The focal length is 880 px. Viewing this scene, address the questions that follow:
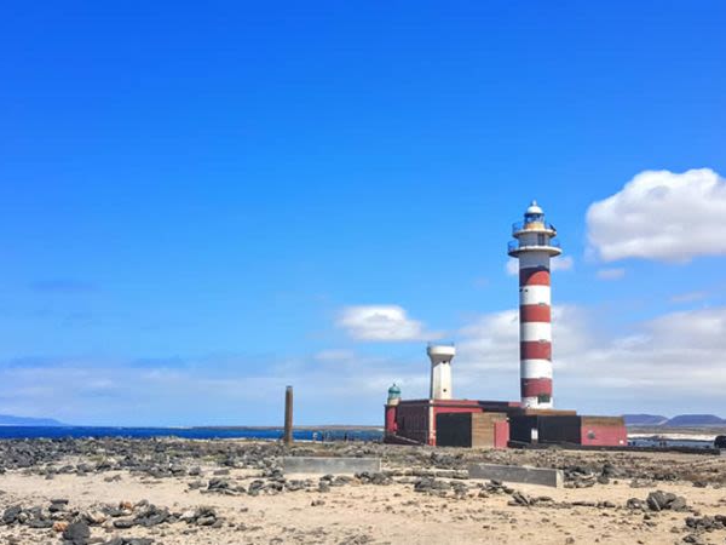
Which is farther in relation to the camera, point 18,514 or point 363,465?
point 363,465

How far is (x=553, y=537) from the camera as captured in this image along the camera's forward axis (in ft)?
54.8

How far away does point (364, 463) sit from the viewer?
30.8 meters

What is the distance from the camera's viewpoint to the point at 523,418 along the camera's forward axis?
198 ft

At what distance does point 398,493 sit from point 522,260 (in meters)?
43.2

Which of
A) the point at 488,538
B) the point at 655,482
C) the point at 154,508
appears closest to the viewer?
the point at 488,538

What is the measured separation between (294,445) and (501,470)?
1364 inches

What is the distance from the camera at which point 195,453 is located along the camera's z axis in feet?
148

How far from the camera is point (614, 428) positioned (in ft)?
199

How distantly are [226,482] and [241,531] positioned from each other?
7700 mm

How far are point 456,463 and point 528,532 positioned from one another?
22.5m

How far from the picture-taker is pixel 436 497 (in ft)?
75.0

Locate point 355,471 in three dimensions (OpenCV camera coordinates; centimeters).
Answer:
(-27, 693, 3051)

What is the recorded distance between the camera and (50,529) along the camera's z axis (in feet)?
63.5

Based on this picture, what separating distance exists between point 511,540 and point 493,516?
9.13ft

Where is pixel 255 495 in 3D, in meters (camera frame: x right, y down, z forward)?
(-2.87, 5.99, 23.57)

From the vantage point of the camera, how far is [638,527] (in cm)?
1757

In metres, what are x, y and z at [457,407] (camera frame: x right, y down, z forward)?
(7.13, 10.13, 65.61)

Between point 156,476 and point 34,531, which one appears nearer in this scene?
point 34,531

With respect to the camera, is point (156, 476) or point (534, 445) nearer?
point (156, 476)

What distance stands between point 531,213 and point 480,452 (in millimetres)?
22092

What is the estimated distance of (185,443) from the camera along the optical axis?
200 ft

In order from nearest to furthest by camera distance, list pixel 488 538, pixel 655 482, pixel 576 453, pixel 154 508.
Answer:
pixel 488 538
pixel 154 508
pixel 655 482
pixel 576 453
